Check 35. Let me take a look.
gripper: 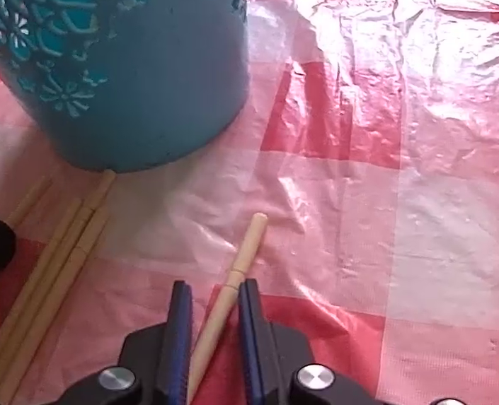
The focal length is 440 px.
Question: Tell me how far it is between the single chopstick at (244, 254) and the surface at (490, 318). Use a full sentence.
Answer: The actual distance between the single chopstick at (244, 254) and the surface at (490, 318) is close to 3.2 in.

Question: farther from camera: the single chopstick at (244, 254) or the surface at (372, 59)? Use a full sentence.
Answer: Checking the single chopstick at (244, 254) against the surface at (372, 59), the farther from the camera turns out to be the surface at (372, 59).

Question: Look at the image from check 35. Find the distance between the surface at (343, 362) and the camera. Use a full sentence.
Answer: The surface at (343, 362) appears at a camera distance of 4.5 in.

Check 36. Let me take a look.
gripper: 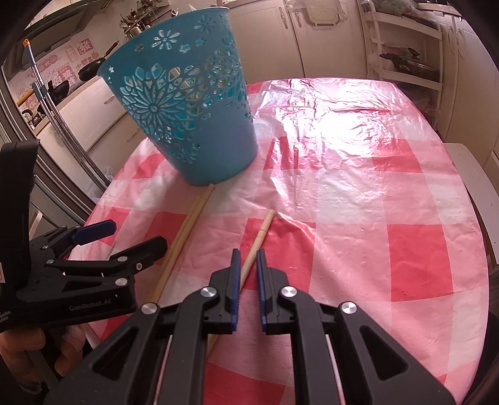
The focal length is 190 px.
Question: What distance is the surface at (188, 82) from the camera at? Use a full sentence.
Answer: The surface at (188, 82) has a depth from the camera of 4.3 in.

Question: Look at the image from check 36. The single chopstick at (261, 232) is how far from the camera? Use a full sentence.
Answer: The camera sees the single chopstick at (261, 232) at a depth of 5.5 in.

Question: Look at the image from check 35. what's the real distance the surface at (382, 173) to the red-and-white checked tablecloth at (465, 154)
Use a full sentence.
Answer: The distance of the surface at (382, 173) from the red-and-white checked tablecloth at (465, 154) is about 1.4 in.

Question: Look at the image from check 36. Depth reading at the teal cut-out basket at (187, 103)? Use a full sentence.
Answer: The teal cut-out basket at (187, 103) sits 4.7 in from the camera.

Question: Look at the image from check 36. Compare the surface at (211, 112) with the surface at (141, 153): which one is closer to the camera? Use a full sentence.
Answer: Between the surface at (141, 153) and the surface at (211, 112), the nearer to the camera turns out to be the surface at (211, 112).

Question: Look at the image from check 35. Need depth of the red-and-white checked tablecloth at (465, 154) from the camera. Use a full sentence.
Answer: The red-and-white checked tablecloth at (465, 154) sits 6.0 in from the camera.

